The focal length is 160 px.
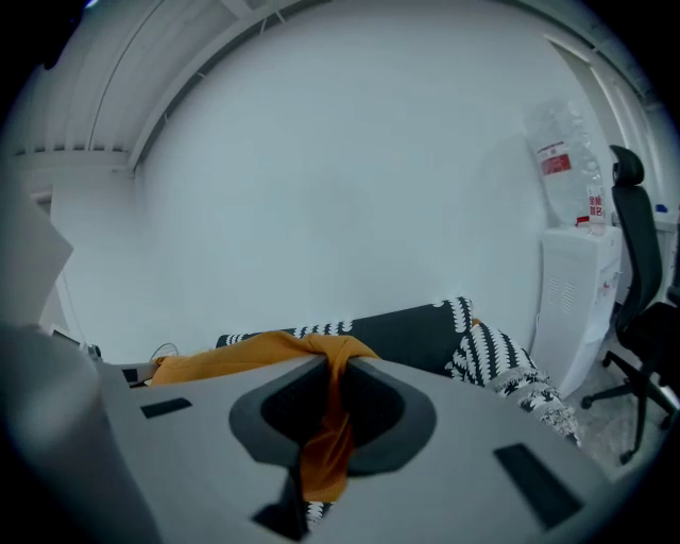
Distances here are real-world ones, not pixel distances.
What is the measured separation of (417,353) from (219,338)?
1.271 meters

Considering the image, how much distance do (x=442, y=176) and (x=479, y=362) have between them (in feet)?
2.133

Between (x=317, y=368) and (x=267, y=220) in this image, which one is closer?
(x=317, y=368)

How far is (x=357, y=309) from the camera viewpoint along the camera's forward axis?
0.682 metres

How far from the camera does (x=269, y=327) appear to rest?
0.840 metres

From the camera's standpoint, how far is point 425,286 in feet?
1.934

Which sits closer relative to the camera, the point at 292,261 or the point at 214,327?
the point at 292,261

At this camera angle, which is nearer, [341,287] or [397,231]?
[397,231]

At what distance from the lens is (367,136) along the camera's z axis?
0.491 metres

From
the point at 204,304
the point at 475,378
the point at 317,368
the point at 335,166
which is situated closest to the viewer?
the point at 317,368

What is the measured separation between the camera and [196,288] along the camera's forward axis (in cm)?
95.0

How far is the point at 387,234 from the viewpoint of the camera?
0.577m

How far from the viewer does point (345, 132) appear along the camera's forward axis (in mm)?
503

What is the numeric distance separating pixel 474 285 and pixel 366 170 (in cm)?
62.0

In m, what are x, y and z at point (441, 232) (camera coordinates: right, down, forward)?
(0.374, -0.166, 0.525)

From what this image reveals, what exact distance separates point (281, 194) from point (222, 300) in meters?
0.761

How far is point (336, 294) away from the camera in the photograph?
68.8 cm

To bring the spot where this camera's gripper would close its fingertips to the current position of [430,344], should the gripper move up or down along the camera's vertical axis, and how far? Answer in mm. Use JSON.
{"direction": "down", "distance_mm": 209}

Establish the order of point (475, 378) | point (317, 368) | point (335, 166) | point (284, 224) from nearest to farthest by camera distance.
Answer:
point (317, 368) < point (475, 378) < point (335, 166) < point (284, 224)

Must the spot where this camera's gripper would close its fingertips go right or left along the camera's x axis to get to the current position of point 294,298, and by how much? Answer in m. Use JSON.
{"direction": "left", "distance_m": 0.211}

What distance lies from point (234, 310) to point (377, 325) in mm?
857

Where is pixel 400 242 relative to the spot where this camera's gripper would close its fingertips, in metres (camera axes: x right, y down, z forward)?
(0.231, -0.181, 0.467)

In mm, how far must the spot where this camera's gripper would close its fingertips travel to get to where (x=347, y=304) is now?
584

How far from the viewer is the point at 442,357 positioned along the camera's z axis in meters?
0.527

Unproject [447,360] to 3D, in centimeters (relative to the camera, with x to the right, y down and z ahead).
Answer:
(42.6, 33.3, 52.4)

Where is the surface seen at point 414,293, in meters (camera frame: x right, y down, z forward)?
(0.299, 0.068, 0.607)

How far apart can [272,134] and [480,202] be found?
3.046 feet
